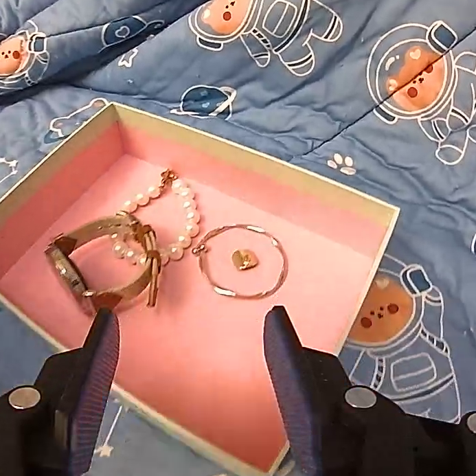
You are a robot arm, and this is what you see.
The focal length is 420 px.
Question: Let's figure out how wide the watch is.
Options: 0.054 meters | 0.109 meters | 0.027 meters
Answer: 0.054 meters

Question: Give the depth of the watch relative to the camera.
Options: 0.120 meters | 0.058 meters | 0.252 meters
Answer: 0.252 meters

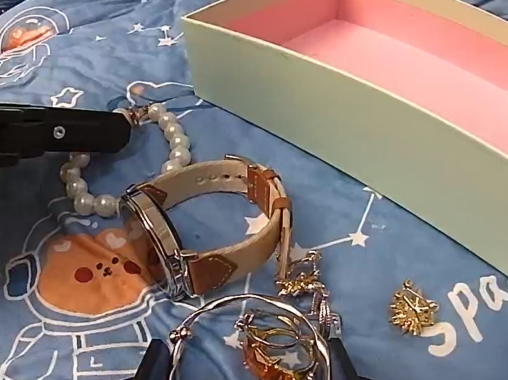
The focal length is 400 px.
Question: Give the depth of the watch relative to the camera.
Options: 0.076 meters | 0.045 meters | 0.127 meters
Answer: 0.127 meters

